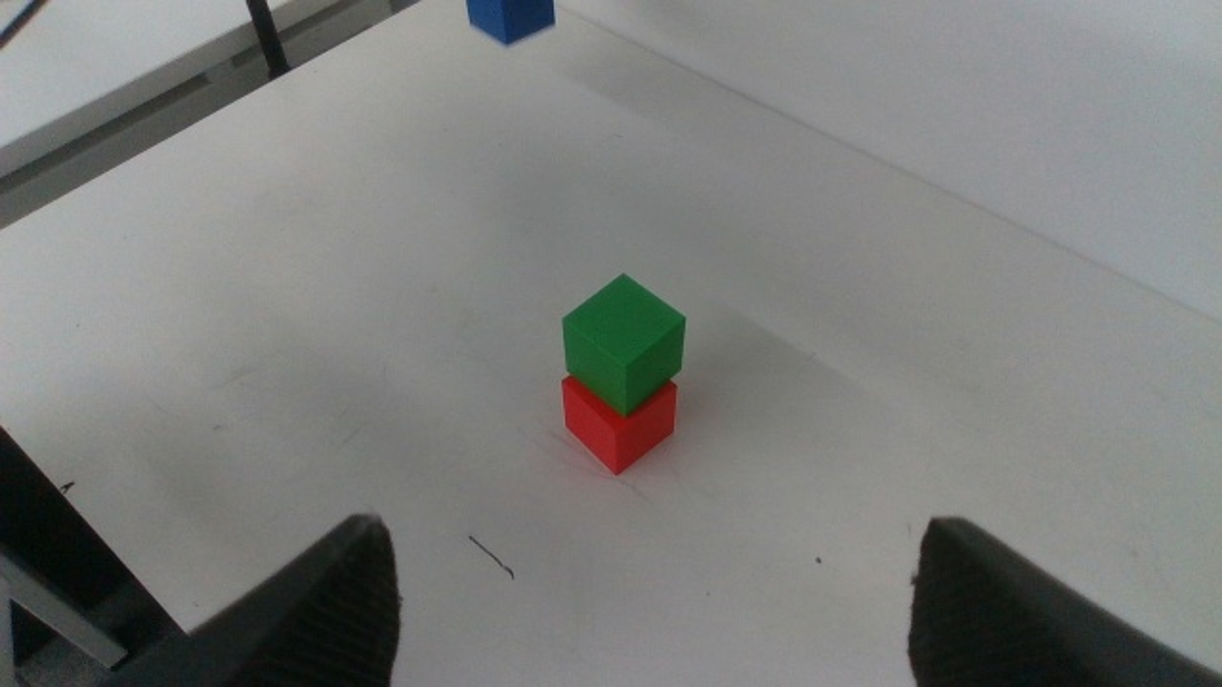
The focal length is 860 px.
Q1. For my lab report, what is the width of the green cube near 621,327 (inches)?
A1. 2.6 inches

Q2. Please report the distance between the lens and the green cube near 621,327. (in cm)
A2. 47.2 centimetres

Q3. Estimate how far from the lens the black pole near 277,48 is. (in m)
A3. 0.870 metres

